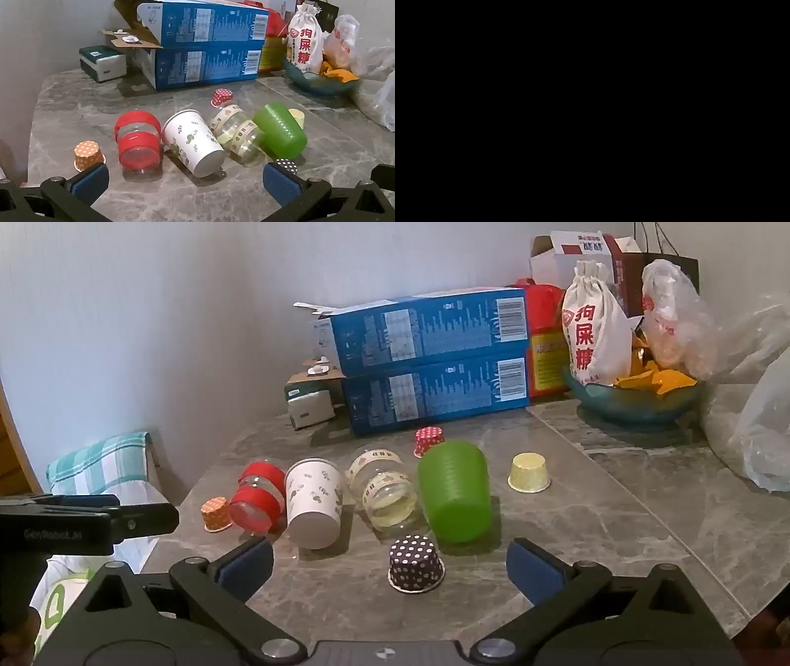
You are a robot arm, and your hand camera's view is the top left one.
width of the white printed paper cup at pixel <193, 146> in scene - 5.9 cm.
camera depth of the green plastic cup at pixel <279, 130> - 35.2 cm.
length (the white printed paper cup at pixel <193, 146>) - 10.0 cm.
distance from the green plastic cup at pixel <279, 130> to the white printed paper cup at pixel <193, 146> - 14.5 cm.
